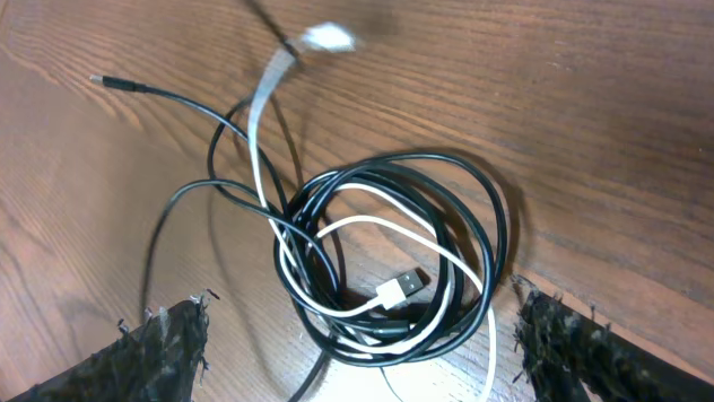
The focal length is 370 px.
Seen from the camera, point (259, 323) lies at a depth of 270 mm.
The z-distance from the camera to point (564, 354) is 74 mm.
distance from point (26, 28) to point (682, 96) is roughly 795 mm
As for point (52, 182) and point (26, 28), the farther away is point (26, 28).
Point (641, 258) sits 171 mm from the camera.
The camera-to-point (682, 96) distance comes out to 171 mm.
